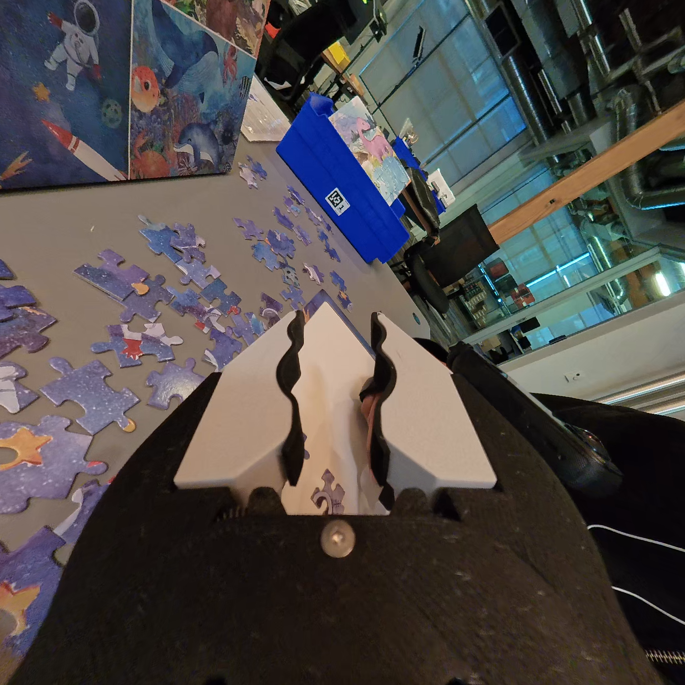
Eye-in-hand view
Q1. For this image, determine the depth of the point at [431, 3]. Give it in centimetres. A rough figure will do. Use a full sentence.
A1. The depth of the point at [431, 3] is 431 cm.

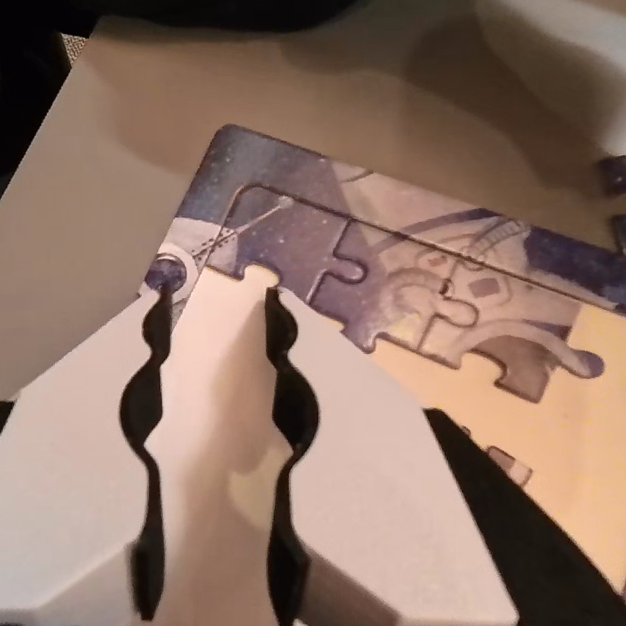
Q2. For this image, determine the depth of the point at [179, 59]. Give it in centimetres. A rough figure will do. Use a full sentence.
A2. The depth of the point at [179, 59] is 18 cm.

